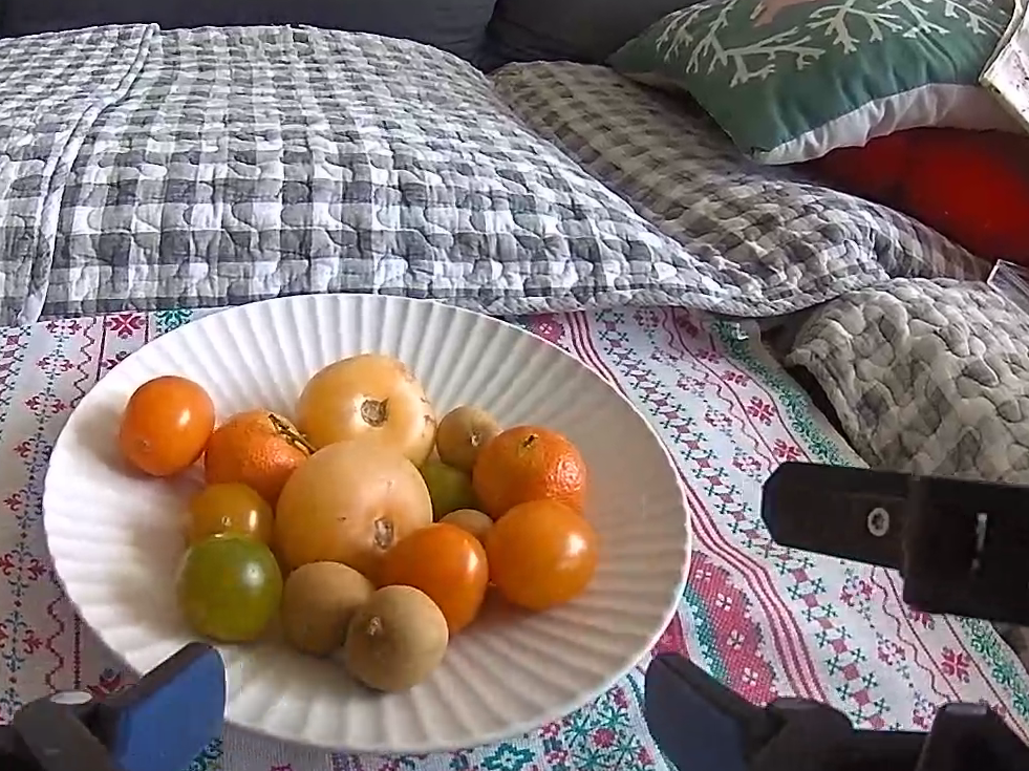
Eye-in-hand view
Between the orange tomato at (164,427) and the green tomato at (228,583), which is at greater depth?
The orange tomato.

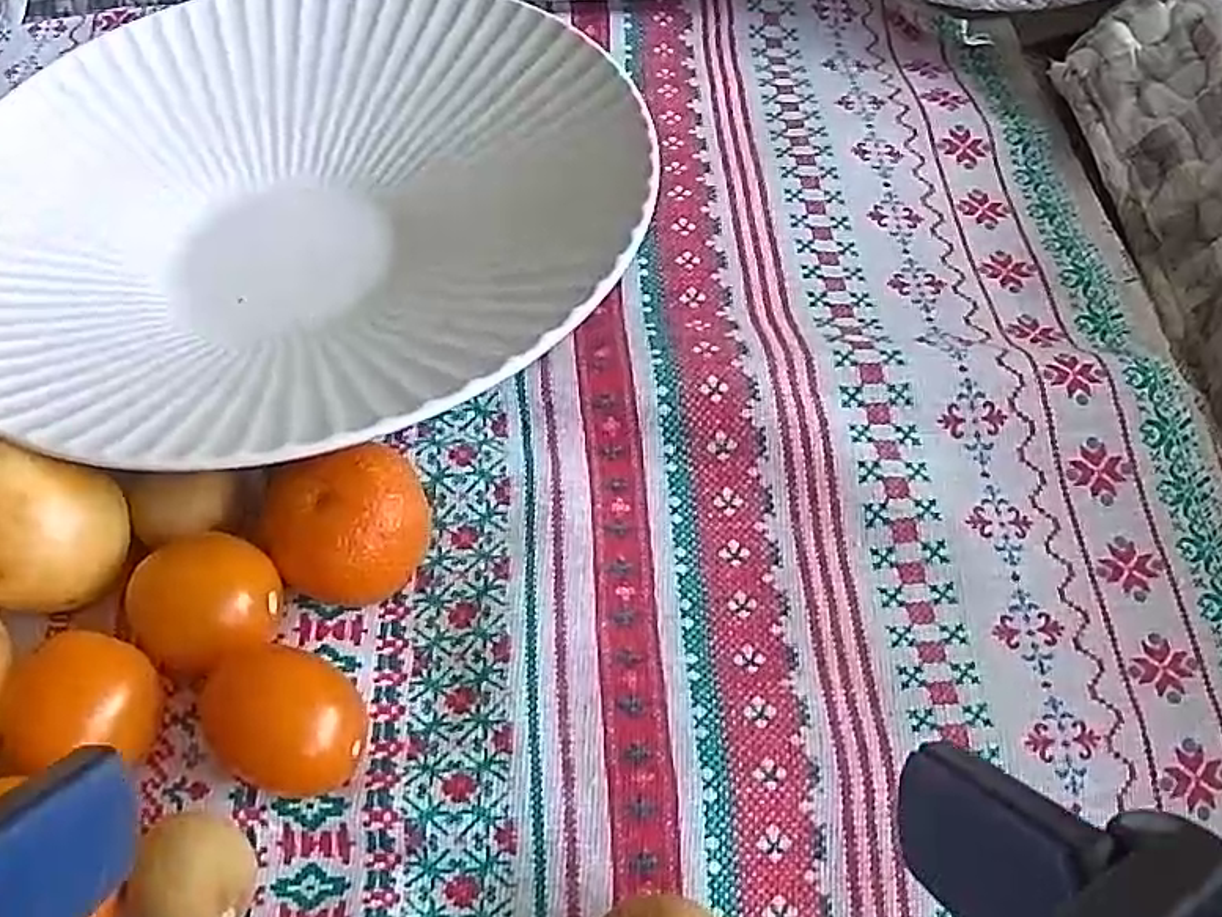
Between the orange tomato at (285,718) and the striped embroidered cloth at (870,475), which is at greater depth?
The striped embroidered cloth.

